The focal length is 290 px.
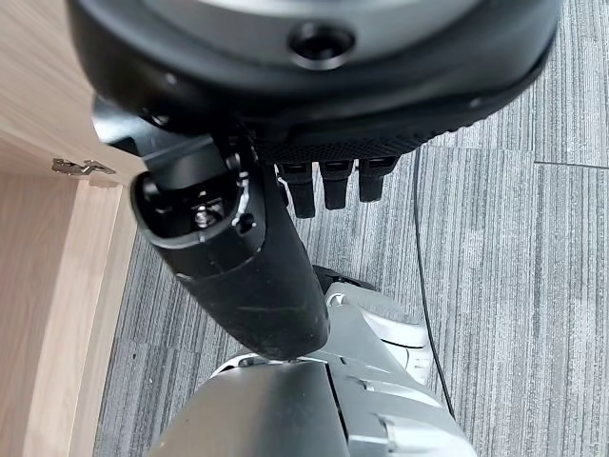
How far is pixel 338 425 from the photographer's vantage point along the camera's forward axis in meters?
0.09

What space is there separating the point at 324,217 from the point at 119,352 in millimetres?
452

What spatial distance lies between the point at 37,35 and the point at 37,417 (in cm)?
57.3

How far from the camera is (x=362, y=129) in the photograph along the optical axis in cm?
6.1

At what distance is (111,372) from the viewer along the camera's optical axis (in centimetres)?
52.0

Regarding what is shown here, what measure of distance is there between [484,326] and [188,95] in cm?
60.8

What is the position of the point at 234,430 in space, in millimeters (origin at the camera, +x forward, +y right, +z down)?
(92, -22, 62)

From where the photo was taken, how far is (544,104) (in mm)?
556

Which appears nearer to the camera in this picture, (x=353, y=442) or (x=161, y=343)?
(x=353, y=442)

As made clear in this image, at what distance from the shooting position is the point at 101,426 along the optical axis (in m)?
0.51

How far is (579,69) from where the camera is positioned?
0.56 meters

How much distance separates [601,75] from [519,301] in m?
0.47

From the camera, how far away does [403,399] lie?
0.401 ft

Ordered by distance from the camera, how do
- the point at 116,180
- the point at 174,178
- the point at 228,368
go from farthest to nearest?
1. the point at 116,180
2. the point at 228,368
3. the point at 174,178

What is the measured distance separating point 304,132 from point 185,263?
40 mm

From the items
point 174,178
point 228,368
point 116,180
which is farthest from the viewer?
point 116,180

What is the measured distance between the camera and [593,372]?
488 millimetres

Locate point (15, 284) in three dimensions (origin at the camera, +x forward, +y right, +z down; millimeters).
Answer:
(503, -505, 82)

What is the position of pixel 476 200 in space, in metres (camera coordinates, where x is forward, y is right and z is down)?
(0.547, 0.328, -0.071)

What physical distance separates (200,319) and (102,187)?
0.28 m

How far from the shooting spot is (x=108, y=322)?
1.680ft

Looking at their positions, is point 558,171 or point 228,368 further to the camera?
point 558,171

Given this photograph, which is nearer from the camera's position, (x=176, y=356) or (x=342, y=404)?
(x=342, y=404)
